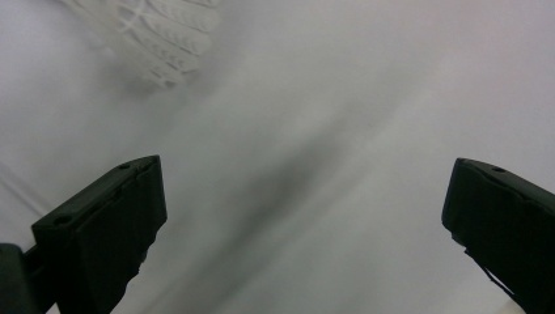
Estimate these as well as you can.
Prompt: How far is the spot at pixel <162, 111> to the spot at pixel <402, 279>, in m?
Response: 0.160 m.

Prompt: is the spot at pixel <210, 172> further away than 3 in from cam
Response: Yes.

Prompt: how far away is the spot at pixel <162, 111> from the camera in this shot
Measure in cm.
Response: 13.6 cm.

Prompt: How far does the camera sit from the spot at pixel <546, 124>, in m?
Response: 0.159 m.

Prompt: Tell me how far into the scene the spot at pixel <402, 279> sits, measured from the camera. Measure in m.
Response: 0.162 m.

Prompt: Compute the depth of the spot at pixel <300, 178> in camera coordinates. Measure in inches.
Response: 5.8 in.

